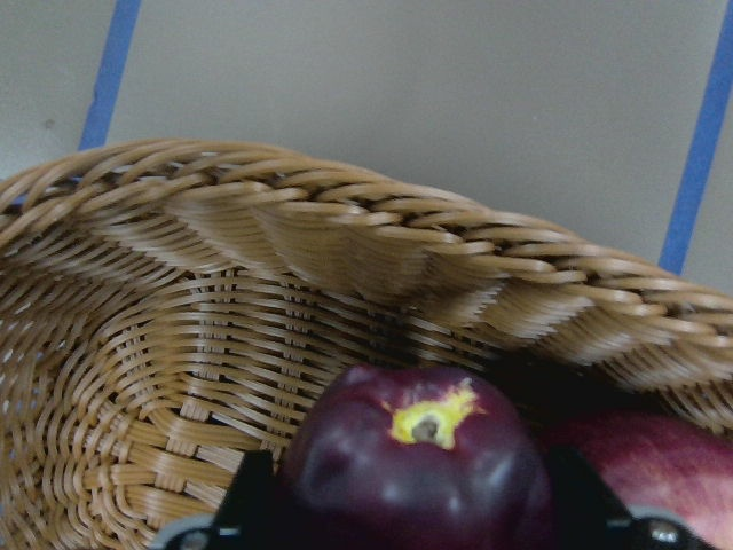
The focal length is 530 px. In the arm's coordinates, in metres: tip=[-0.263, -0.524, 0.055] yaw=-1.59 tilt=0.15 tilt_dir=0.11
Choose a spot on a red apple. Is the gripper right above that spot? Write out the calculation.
Red apple: at (408, 458)
Going straight down, the gripper lands at: (408, 466)
Offset right in the image ≈ -0.001 m
Offset up in the image ≈ 0.013 m
Image right, in the arm's axes = (cos(yaw), sin(yaw)) = (cos(-1.59), sin(-1.59)) = (-0.019, -1.000)
Image up, in the arm's axes = (-sin(yaw), cos(yaw)) = (1.000, -0.019)
Move = offset right · image right + offset up · image up = -0.001 · (-0.019, -1.000) + 0.013 · (1.000, -0.019) = (0.013, 0.001) m
Target = tip + move = (-0.263, -0.524) + (0.013, 0.001) = (-0.250, -0.523) m
Distance to move = √(0.013² + 0.001²) = 0.013 m
Lined up (within 0.02 m)? 0.013 < 0.02, so yes
